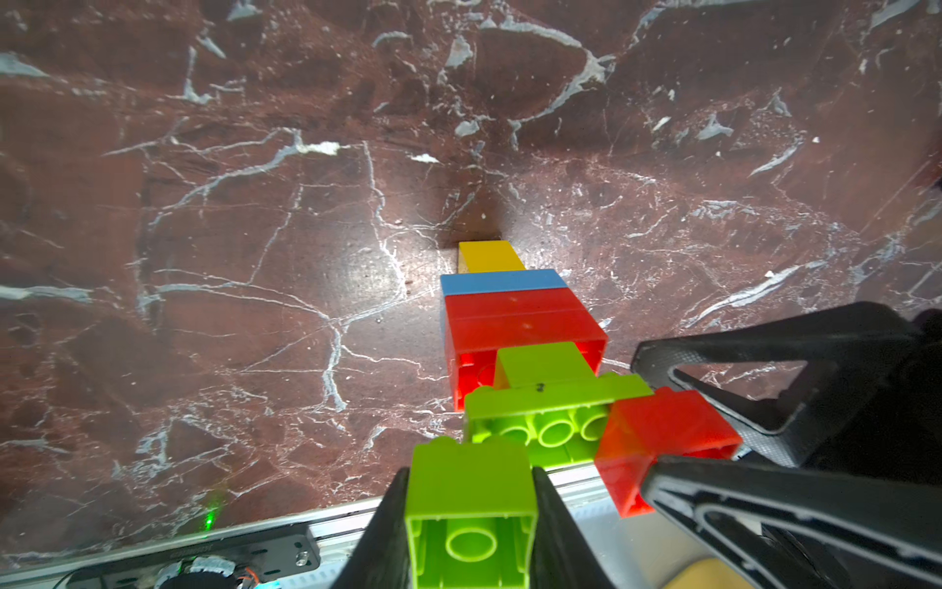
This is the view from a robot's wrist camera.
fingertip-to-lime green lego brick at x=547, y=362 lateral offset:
Right: 1.1 in.
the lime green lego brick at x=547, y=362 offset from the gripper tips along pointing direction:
1.3 in.
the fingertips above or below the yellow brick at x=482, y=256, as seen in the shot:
Below.
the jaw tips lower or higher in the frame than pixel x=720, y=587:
Higher.
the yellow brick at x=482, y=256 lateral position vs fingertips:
Right: 0.3 in.
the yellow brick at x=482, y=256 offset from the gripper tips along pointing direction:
4.7 in.
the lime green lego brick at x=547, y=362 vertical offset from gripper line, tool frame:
Up: 0.5 in.
